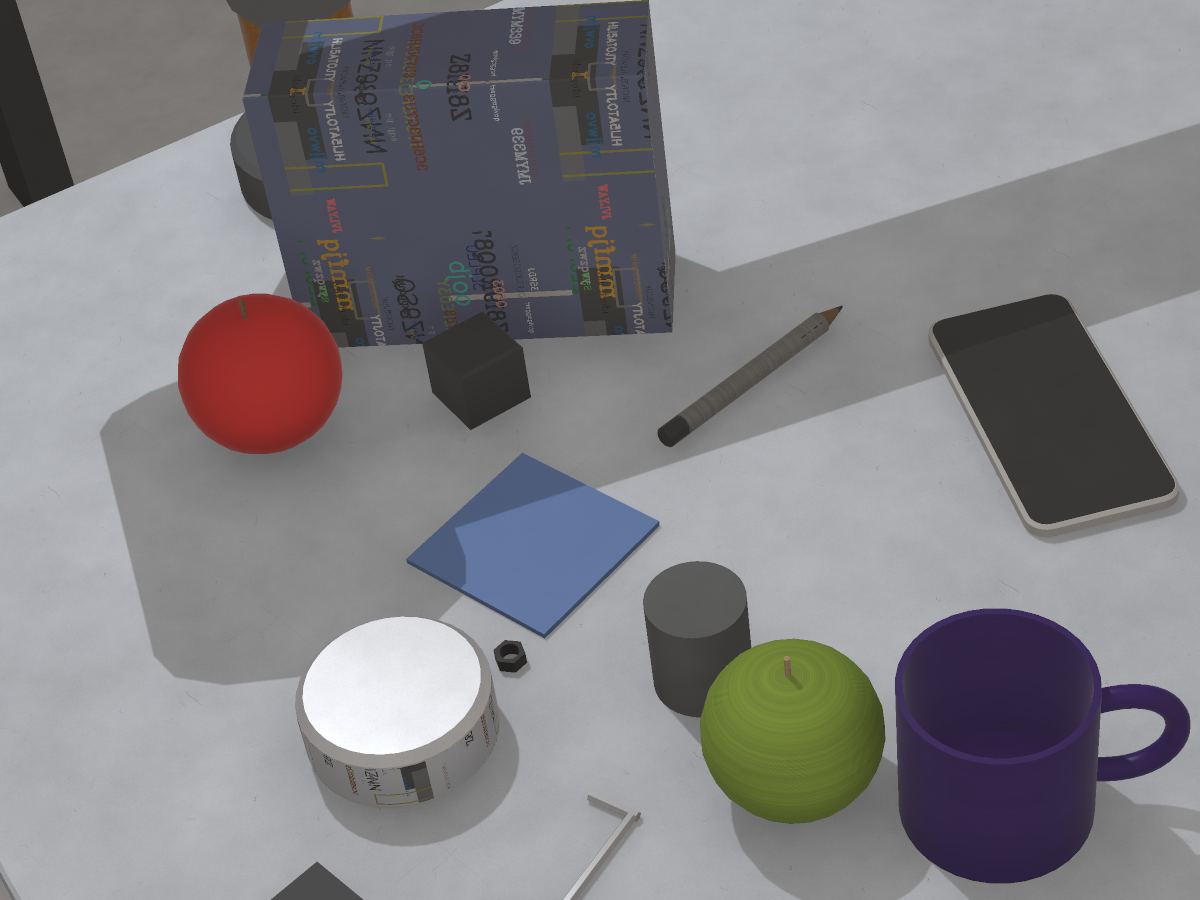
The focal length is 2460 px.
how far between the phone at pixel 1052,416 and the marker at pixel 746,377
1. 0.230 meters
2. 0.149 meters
2
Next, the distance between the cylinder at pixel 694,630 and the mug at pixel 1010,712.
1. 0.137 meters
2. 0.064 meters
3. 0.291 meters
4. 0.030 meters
1
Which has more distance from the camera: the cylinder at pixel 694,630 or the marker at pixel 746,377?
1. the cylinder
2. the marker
2
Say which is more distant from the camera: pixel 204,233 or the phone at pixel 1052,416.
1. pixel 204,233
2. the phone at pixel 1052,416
1
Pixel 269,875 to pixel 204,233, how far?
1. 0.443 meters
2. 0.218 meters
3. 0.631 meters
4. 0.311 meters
1
